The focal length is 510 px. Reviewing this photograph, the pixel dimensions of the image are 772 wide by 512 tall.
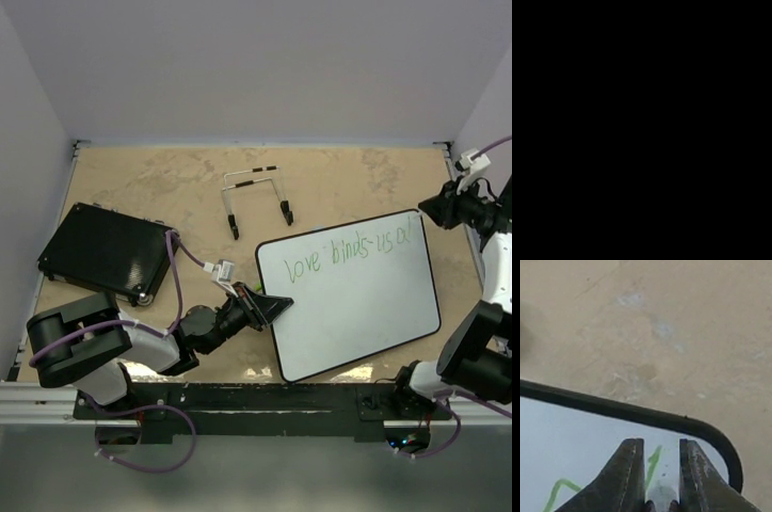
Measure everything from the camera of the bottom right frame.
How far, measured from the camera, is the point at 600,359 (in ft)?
1.265

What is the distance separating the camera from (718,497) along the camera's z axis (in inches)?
3.96

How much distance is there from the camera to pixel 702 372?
37.4cm

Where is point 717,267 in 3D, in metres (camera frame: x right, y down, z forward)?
(0.057, -0.095, 0.402)

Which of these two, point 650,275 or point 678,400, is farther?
point 650,275

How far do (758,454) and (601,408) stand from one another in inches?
6.91

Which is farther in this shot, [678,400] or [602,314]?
[602,314]

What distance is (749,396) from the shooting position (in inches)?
14.37

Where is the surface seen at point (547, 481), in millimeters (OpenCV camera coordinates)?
(-41, 40, 215)

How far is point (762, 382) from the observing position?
0.368 metres

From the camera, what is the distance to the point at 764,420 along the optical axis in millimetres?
358

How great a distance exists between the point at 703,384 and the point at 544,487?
0.600 ft

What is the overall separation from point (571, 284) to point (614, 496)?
330 millimetres

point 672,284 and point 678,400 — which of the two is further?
point 672,284

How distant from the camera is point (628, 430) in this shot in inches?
8.28

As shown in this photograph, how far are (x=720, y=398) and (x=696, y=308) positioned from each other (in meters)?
0.075

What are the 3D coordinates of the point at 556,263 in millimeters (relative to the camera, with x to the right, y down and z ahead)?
(-73, -100, 417)

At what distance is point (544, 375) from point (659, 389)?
0.287ft

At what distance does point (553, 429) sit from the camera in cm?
21.2

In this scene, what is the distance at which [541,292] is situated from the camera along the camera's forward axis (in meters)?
0.410
